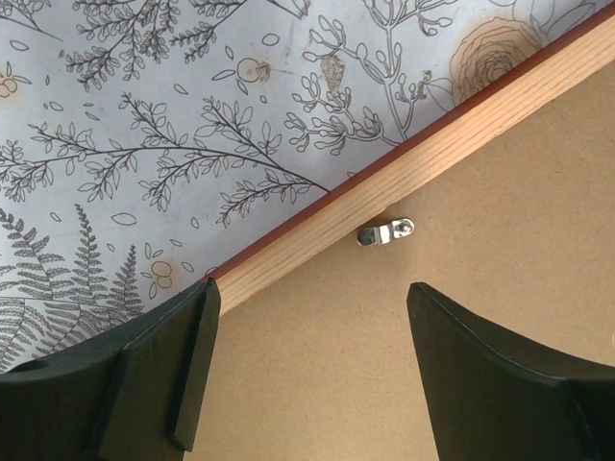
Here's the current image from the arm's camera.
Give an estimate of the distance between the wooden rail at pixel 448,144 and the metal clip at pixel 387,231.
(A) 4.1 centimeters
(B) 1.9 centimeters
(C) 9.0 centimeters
(A) 4.1 centimeters
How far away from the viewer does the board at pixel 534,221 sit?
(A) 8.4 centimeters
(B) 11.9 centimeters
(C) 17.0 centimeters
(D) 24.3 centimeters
(C) 17.0 centimeters
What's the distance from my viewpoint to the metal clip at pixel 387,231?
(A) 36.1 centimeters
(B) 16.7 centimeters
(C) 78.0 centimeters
(B) 16.7 centimeters
